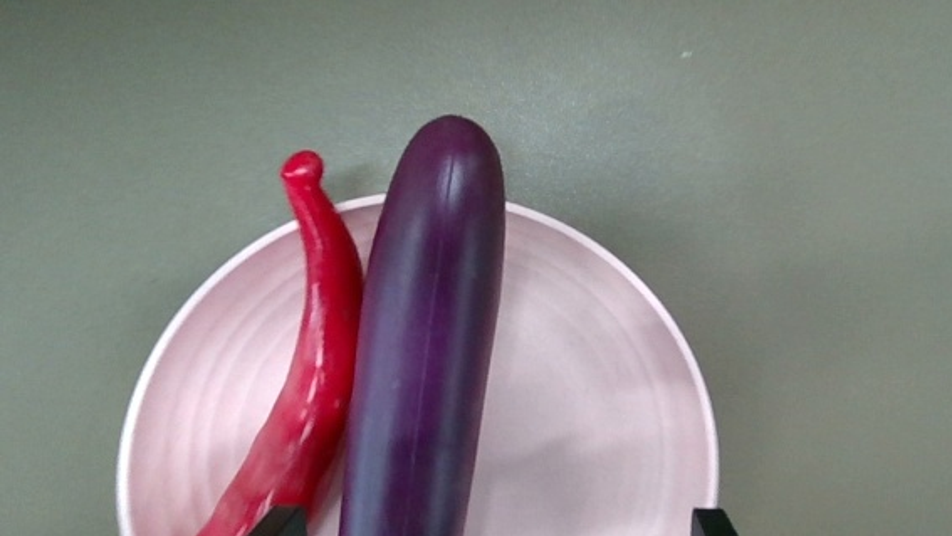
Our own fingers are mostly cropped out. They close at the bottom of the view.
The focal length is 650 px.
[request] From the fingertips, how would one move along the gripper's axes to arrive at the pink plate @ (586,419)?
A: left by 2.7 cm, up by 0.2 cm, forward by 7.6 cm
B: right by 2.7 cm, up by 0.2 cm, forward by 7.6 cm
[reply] B
